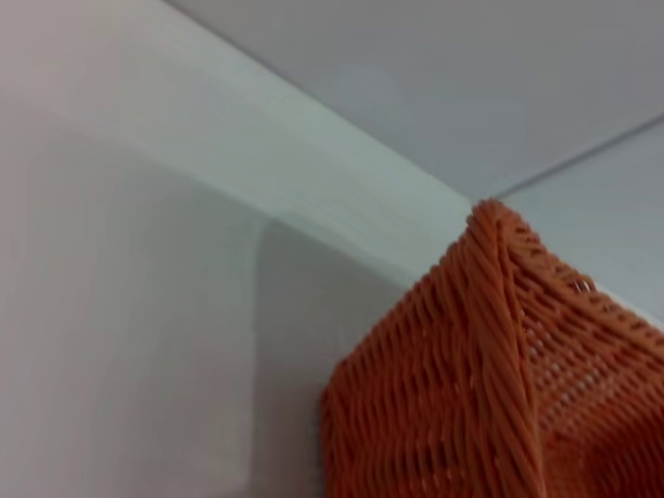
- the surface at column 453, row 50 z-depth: 0.360 m
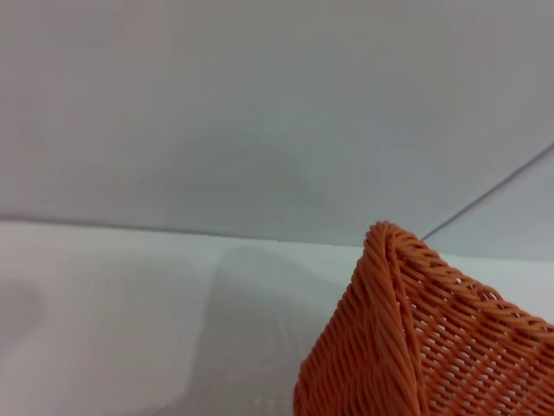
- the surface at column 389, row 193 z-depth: 0.384 m
